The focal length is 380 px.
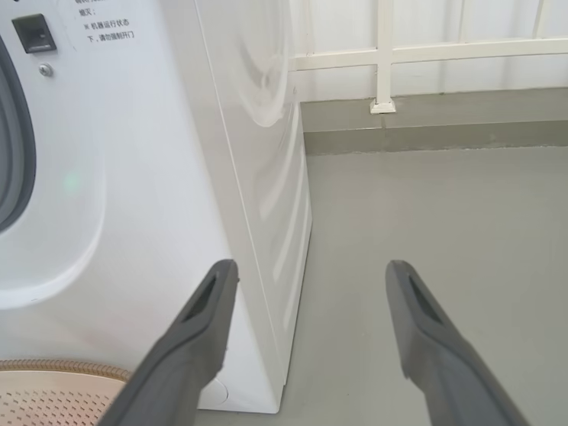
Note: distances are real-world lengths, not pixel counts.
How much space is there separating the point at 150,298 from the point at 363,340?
347mm

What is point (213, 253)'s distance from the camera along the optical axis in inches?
12.18

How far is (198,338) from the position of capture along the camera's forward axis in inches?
3.02

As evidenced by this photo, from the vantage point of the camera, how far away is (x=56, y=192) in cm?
32.3

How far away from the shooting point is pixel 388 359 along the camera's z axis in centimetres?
53.1

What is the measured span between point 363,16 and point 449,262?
0.774 metres

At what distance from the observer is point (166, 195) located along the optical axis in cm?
28.2

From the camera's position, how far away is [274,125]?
48.1cm

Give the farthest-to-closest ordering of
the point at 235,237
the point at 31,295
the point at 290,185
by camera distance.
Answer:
the point at 290,185, the point at 31,295, the point at 235,237

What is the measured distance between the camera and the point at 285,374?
489mm

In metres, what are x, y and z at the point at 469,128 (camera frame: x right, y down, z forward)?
(0.501, -0.230, 1.010)

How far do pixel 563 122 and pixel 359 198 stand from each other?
1.943ft

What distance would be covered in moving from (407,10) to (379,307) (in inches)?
35.66

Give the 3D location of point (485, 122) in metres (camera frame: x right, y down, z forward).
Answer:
(0.544, -0.246, 1.003)

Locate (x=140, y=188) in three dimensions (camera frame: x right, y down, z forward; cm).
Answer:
(-10.7, -1.8, 28.3)

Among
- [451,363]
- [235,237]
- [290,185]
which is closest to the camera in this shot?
[451,363]

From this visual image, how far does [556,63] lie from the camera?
112.0 centimetres

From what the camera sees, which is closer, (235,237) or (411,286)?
(411,286)

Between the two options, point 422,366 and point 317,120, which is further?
point 317,120

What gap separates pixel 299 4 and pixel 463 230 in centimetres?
75.5

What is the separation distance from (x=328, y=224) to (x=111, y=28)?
0.652m

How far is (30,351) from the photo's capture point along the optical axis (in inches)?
17.59

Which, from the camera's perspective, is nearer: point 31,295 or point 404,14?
point 31,295
